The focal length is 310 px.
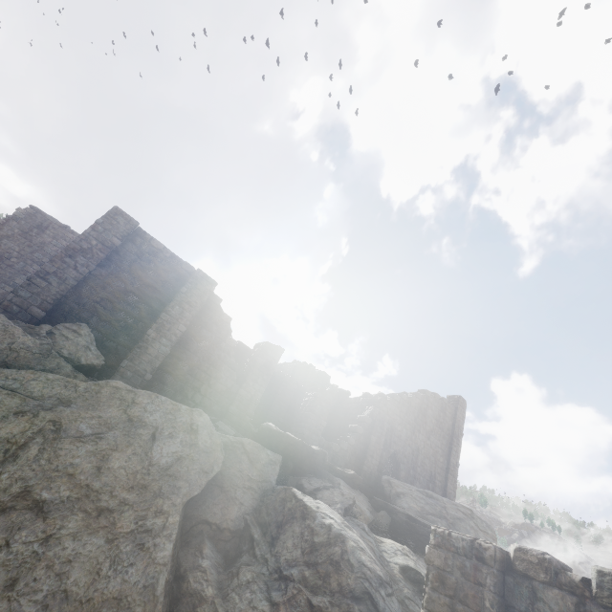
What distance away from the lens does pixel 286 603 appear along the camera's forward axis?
7.05m

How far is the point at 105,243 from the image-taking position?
13984 millimetres

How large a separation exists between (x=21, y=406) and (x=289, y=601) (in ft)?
27.2

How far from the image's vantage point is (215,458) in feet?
31.9

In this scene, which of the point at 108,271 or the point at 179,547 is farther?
the point at 108,271

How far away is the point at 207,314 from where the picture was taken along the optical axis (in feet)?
53.1

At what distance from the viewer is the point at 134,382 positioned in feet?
43.5

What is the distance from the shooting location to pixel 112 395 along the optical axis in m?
9.49

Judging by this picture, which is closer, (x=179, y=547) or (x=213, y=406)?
(x=179, y=547)

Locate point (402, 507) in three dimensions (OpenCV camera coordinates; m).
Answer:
(5.29, 11.09, 16.86)

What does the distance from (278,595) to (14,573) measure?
5.47m

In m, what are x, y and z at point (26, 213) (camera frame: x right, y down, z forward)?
(-23.67, -7.81, 25.89)

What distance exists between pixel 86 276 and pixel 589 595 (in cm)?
1735

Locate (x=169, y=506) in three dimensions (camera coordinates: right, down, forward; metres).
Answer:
(-3.60, 5.29, 8.09)

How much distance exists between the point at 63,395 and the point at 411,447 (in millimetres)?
22518

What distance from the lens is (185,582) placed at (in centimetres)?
733

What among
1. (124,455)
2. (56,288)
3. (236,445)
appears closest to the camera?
(124,455)

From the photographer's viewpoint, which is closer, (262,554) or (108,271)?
(262,554)

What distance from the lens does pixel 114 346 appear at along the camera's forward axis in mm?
13422

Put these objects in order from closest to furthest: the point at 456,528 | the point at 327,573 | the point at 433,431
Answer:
1. the point at 327,573
2. the point at 456,528
3. the point at 433,431

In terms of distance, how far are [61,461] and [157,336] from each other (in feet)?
23.6

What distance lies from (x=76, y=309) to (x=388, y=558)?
1528 centimetres

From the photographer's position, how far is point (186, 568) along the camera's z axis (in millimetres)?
7660
